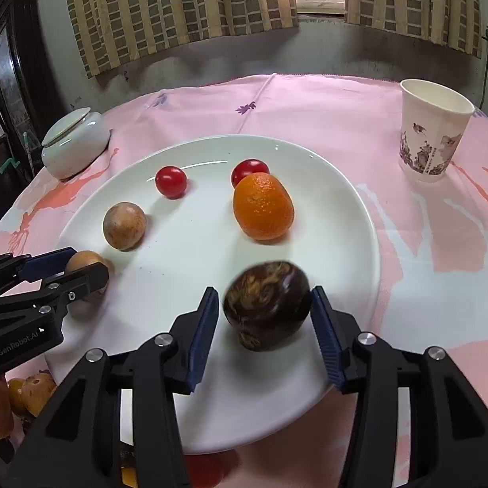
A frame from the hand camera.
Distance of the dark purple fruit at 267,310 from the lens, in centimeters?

10.0 centimeters

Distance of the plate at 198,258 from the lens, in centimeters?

17.3 centimeters

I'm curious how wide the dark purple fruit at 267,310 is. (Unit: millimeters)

41 millimeters

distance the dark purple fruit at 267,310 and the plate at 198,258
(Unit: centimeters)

8.9 centimeters

